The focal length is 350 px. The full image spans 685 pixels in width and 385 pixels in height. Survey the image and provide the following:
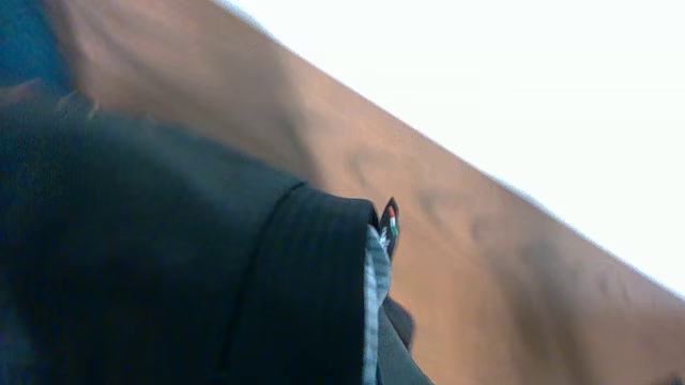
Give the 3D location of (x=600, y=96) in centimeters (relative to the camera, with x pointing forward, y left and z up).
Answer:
(35.8, -26.5, 10.0)

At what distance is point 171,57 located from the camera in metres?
0.329

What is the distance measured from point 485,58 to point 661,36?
140 mm

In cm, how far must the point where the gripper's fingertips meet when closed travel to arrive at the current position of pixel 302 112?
32.1

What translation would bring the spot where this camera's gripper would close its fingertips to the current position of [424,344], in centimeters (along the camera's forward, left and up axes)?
(29.9, -9.1, -13.9)

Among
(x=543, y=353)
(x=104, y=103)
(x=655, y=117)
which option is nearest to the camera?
(x=104, y=103)

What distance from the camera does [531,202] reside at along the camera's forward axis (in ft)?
1.859

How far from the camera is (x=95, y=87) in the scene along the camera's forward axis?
291 mm

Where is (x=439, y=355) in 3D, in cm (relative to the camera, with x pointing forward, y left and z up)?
(40.1, -10.9, -18.9)

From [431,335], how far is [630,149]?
325 mm

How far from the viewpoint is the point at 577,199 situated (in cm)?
53.5

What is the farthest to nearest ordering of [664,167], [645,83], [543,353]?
1. [543,353]
2. [664,167]
3. [645,83]

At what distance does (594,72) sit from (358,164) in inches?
10.01

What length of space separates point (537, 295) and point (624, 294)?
274 mm

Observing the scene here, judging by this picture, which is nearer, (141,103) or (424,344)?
(141,103)

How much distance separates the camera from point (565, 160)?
45.9 cm

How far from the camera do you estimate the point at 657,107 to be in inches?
13.90

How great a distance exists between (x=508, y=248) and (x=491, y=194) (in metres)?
0.084

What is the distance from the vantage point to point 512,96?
38.7cm

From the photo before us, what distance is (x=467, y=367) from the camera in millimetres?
418

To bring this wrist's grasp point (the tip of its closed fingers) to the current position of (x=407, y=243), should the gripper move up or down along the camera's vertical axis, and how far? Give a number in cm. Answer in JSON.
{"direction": "down", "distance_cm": 2.7}

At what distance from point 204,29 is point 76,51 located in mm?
115

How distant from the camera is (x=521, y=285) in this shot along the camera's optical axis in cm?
50.5

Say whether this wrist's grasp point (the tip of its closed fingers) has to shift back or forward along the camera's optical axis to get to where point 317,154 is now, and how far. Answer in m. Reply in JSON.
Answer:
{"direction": "forward", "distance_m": 0.289}

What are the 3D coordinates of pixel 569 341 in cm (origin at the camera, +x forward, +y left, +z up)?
(53.0, -34.6, -22.9)

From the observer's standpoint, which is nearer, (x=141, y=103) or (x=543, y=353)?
(x=141, y=103)

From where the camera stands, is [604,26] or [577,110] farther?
[577,110]
